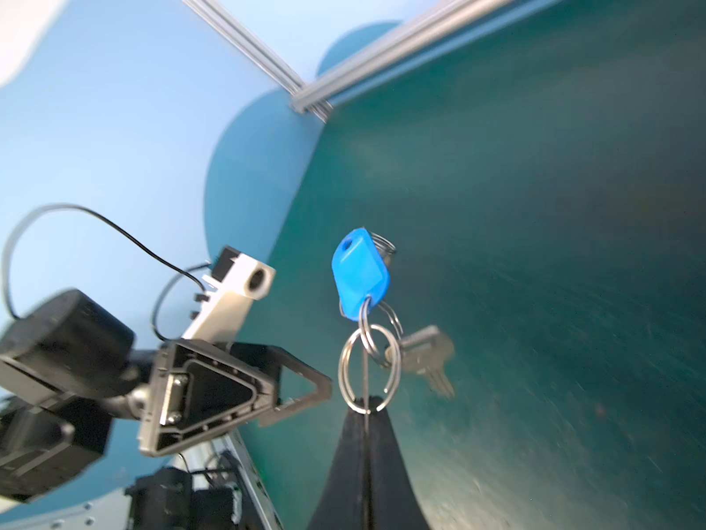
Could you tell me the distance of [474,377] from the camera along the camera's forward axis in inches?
11.43

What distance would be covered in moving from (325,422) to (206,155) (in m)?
0.580

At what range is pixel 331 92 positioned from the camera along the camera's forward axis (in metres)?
0.646

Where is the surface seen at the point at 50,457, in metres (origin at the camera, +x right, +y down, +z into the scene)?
(-0.234, 0.139, 0.251)

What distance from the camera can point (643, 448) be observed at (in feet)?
0.649

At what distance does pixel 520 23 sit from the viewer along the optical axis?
0.389 metres

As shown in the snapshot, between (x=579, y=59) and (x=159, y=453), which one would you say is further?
(x=579, y=59)

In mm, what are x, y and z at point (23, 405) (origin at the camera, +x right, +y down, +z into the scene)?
(-250, 99, 244)

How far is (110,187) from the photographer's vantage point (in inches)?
23.07

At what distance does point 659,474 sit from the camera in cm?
19.0

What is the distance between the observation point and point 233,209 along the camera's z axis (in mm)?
718

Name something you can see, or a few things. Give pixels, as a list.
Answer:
- blue-tagged key [360,279]

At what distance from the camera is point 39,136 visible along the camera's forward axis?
1.709 feet

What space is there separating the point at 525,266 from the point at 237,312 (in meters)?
0.269

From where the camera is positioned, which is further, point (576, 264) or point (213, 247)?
point (213, 247)

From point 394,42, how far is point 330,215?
0.303 meters

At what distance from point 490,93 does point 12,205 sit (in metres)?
0.789

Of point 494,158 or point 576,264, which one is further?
point 494,158
